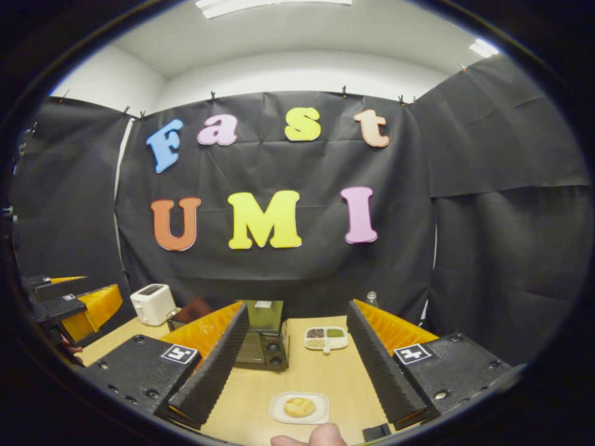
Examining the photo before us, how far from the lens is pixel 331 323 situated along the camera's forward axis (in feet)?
2.414

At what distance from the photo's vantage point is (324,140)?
1019 millimetres

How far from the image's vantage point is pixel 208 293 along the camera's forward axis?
88.7cm

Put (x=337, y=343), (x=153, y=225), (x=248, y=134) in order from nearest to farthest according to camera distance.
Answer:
1. (x=337, y=343)
2. (x=153, y=225)
3. (x=248, y=134)

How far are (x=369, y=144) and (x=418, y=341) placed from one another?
116.9 cm

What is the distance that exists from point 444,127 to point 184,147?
1493 mm

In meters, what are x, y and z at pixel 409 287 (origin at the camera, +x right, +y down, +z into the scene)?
(0.609, 0.395, 0.904)

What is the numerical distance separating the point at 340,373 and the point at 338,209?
81.6 cm

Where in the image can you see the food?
(299, 407)

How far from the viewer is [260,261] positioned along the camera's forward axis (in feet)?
3.105

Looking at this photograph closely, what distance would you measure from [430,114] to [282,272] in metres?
1.420

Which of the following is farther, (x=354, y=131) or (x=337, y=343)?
(x=354, y=131)

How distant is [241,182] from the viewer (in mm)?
984

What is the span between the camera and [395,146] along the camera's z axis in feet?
3.271

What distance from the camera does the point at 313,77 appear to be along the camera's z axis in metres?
1.079

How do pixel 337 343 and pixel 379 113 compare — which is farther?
pixel 379 113

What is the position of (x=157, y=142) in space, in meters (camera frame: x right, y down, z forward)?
(-0.815, -0.541, 0.846)

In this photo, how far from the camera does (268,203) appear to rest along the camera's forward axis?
0.989 meters
